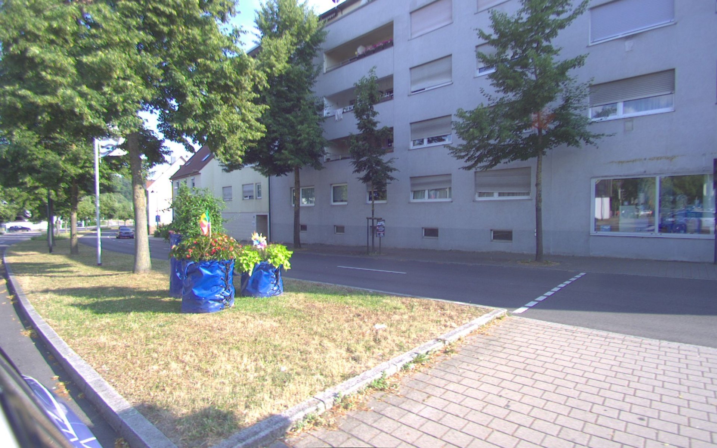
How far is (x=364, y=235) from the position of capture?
21.8 metres

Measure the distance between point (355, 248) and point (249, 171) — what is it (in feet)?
43.8

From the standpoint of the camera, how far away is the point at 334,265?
1394cm

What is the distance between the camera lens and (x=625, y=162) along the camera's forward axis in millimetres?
13033

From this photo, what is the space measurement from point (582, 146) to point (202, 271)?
14143mm

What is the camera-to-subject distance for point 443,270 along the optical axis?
477 inches

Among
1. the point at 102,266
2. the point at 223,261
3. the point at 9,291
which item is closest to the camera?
the point at 223,261

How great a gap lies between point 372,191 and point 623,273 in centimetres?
1298

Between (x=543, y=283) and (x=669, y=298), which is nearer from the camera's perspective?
(x=669, y=298)

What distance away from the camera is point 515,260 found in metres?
14.2

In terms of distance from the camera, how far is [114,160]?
1782 centimetres

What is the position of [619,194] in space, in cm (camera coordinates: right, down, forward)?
(1279, -133, 1785)

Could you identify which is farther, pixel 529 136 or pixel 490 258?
pixel 490 258

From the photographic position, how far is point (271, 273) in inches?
272

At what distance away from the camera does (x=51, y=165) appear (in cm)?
1624

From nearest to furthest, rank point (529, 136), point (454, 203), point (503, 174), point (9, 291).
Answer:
1. point (9, 291)
2. point (529, 136)
3. point (503, 174)
4. point (454, 203)

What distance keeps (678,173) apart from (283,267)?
43.1ft

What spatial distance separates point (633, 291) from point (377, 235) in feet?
36.7

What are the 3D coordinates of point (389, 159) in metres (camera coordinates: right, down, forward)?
(2.00, -3.37, 20.33)

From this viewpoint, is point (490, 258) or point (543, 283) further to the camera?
point (490, 258)

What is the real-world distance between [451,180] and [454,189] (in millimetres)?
444

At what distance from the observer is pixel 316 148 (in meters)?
18.9

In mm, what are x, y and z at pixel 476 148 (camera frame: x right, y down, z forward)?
(4648, -2711, 13981)
